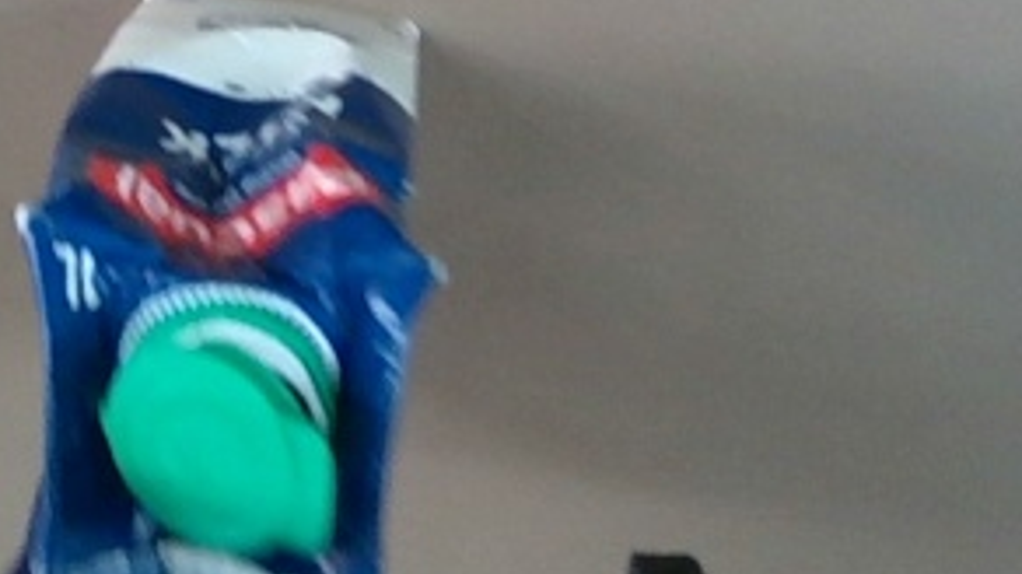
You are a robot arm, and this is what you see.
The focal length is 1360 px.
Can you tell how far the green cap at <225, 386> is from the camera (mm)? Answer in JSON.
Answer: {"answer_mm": 176}
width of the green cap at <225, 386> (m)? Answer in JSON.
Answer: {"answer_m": 0.031}
